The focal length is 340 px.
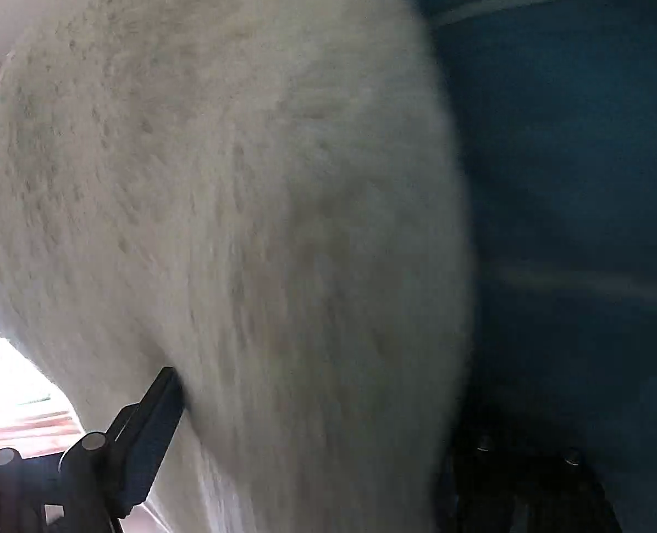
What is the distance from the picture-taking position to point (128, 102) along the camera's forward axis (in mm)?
90

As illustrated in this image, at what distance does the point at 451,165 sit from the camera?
0.190 feet

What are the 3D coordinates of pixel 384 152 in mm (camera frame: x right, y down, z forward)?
(11, -22, 63)

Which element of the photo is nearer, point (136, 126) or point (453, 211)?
point (453, 211)

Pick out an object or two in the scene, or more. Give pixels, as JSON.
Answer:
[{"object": "bedspread", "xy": [591, 185]}]

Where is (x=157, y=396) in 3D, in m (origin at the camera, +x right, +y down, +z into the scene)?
(-0.054, 0.042, 0.092)

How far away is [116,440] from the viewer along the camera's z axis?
69mm

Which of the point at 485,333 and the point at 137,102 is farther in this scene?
the point at 137,102

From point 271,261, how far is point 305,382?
3.0 centimetres

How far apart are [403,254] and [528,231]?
0.081ft

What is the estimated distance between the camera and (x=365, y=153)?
0.065m

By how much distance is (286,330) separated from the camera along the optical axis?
7.7cm

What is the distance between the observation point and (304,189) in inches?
2.82

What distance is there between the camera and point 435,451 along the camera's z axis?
6.4 cm

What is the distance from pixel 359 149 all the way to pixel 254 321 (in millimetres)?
47

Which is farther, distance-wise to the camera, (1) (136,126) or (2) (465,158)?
(1) (136,126)

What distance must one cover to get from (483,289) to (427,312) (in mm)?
12

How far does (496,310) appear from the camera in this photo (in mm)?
58
